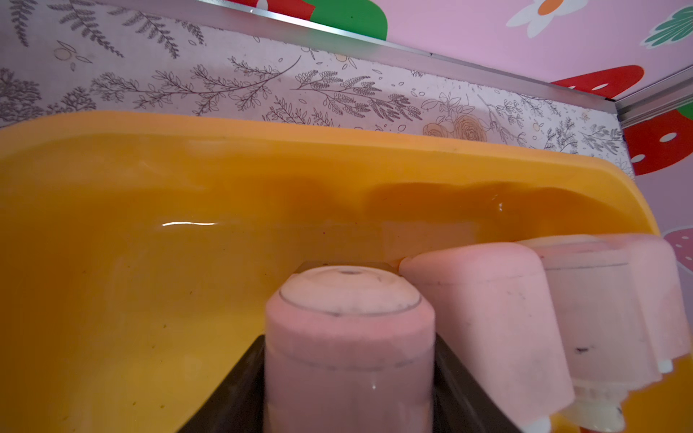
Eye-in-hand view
**Question:** How far left/right must the TCP travel to sit in line with the orange storage box located at <112, 262>? Measure in centimetres.
**Answer:** left 12 centimeters

**Question:** The pale pink pencil sharpener located at <349, 326> is the target. How far do I shift sideways and vertically to align? Measure in centimetres.
**Answer:** right 0 centimeters, up 4 centimeters

**Question:** By how much should the gripper move forward to bring its tips level with the orange storage box located at <112, 262>? Measure in centimetres.
**Answer:** 4 centimeters

**Question:** The pale pink pencil sharpener located at <349, 326> is how far from the camera? Measure in centimetres.
**Answer:** 6 centimeters

**Question:** Where is the orange storage box located at <112, 262> vertically relative to where my hand is pointing, in the wrist camera image? Measure in centimetres.
**Answer:** up 1 centimeter

